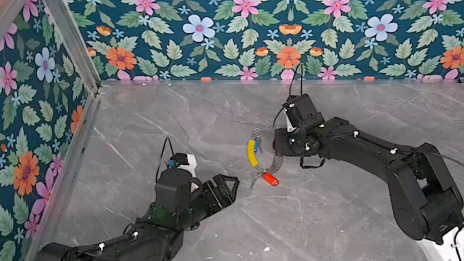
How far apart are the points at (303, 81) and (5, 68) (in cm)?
78.0
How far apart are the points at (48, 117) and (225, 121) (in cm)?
45.6
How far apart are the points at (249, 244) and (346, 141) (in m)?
0.35
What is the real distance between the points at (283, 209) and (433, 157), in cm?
43.7
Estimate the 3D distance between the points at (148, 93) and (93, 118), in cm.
17.1
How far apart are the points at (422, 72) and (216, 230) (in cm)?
77.9
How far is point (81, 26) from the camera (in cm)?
111.1
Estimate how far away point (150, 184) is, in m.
1.01
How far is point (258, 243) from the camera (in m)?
0.92
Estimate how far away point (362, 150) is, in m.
0.70
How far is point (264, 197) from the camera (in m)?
0.99
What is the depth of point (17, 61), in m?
0.92
